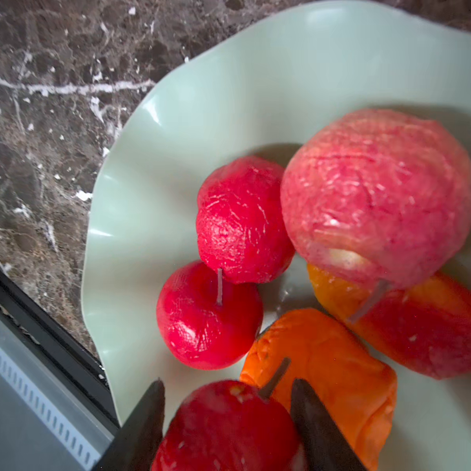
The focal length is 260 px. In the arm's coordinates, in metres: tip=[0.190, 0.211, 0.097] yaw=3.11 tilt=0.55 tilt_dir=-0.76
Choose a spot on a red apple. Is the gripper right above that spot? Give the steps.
Red apple: at (379, 195)
Where the gripper would land: (226, 391)
Error right in the image: about 0.044 m
Error up in the image: about 0.064 m
Image right, in the arm's axes = (cos(yaw), sin(yaw)) = (cos(3.11), sin(3.11)) = (-1.000, 0.032)
Image up, in the arm's axes = (-sin(yaw), cos(yaw)) = (-0.032, -1.000)
Move = error right * image right + error up * image up = 0.044 * (-1.000, 0.032) + 0.064 * (-0.032, -1.000) = (-0.046, -0.063) m
New position = tip + move = (0.190, 0.211) + (-0.046, -0.063) = (0.144, 0.148) m
Length of the move = sqrt((-0.046)^2 + (-0.063)^2) = 0.078 m
Lined up (within 0.02 m)? 0.078 >= 0.02, so no
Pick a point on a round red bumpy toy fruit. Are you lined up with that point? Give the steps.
Round red bumpy toy fruit: at (245, 246)
Where the gripper would land: (226, 391)
Error right in the image: about -0.003 m
Error up in the image: about 0.046 m
Image right, in the arm's axes = (cos(yaw), sin(yaw)) = (cos(3.11), sin(3.11)) = (-1.000, 0.032)
Image up, in the arm's axes = (-sin(yaw), cos(yaw)) = (-0.032, -1.000)
Move = error right * image right + error up * image up = -0.003 * (-1.000, 0.032) + 0.046 * (-0.032, -1.000) = (0.002, -0.046) m
New position = tip + move = (0.190, 0.211) + (0.002, -0.046) = (0.192, 0.165) m
Length of the move = sqrt(0.002^2 + (-0.046)^2) = 0.046 m
Lined up (within 0.02 m)? 0.046 >= 0.02, so no
